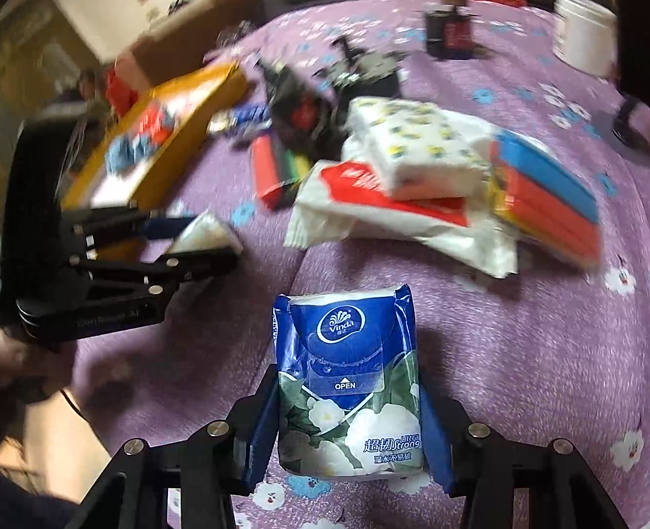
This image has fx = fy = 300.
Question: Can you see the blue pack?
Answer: Yes.

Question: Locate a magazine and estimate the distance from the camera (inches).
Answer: I can't see the magazine here.

